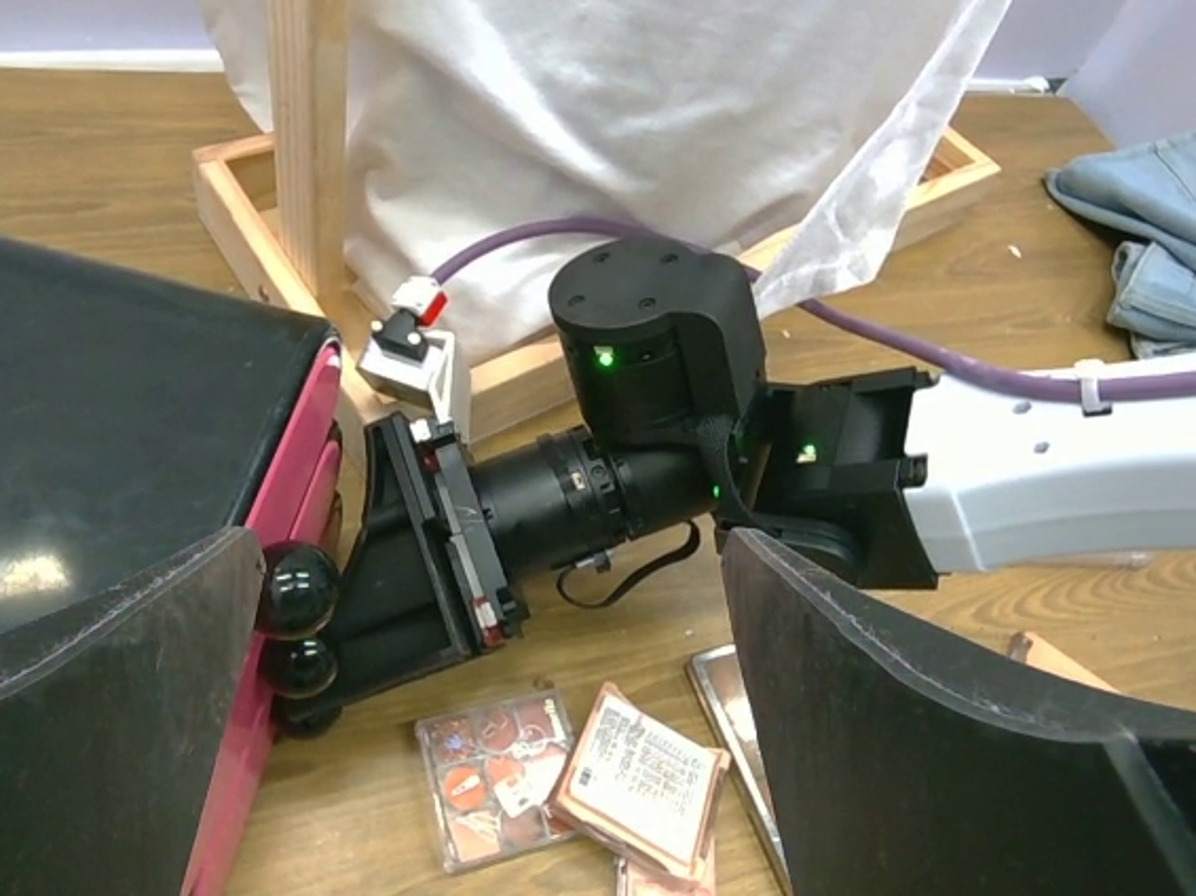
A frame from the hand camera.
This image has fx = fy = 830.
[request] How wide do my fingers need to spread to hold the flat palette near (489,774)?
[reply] The width across the flat palette near (489,774) works out to 5.9 cm.
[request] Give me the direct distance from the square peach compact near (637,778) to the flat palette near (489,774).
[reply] In the real scene, the square peach compact near (637,778) and the flat palette near (489,774) are separated by 6.6 cm, point to point.
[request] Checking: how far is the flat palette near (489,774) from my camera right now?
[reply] The depth of the flat palette near (489,774) is 37.4 cm.
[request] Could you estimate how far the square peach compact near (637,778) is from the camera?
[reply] From the viewpoint of this photo, the square peach compact near (637,778) is 36.7 cm away.
